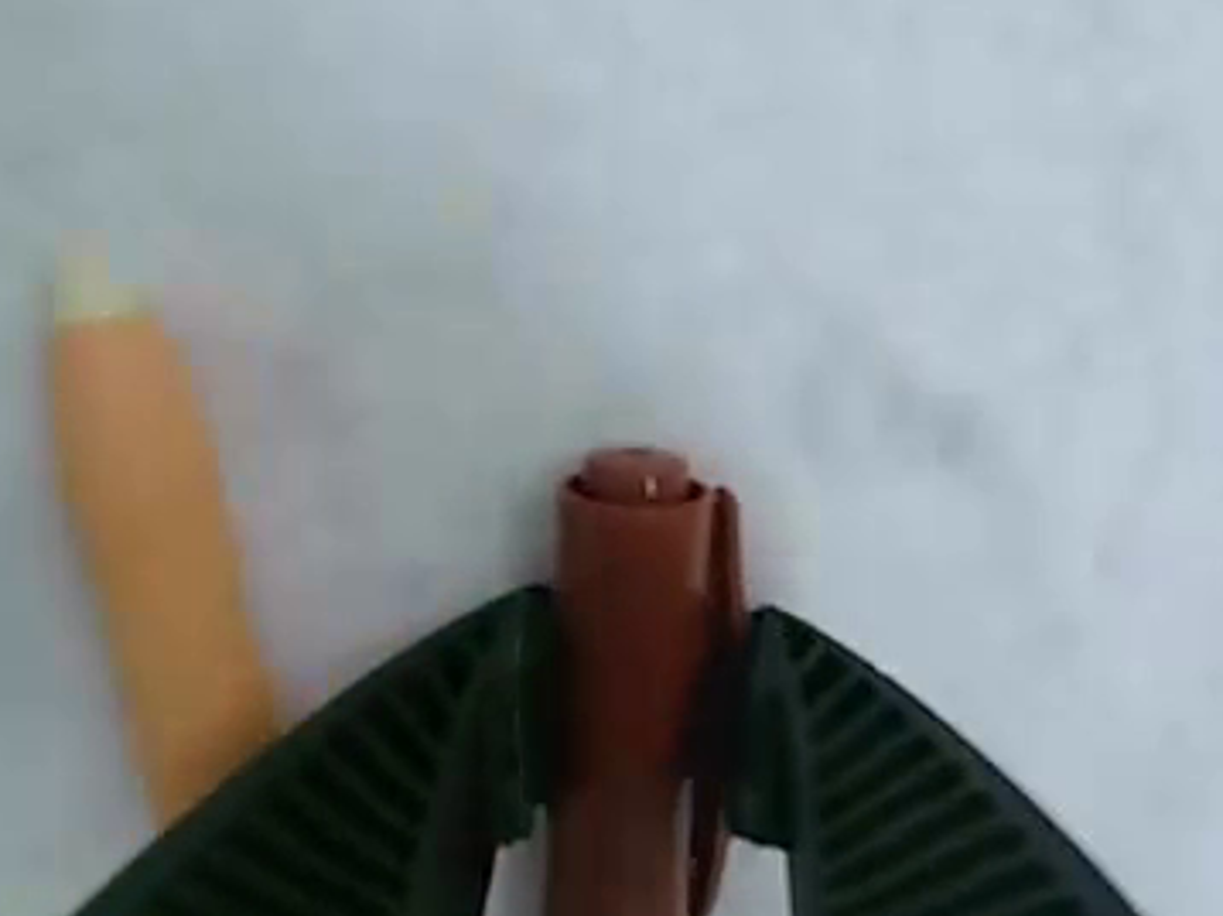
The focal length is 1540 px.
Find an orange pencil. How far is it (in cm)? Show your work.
Pixel: (134, 452)
Opposite edges: (78, 552), (227, 512)
Size in pixels = √((227 - 78)² + (552 - 512)²) = 154 px
Real size ≈ 1.3 cm
Depth = focal length × real size / size in pixels = 1540 × 1.3 / 154 = 13.0 cm
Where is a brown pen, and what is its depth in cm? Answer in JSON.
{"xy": [643, 531], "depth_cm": 12.3}
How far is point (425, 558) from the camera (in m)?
0.142
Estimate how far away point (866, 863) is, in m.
0.101
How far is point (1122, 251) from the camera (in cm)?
13.5
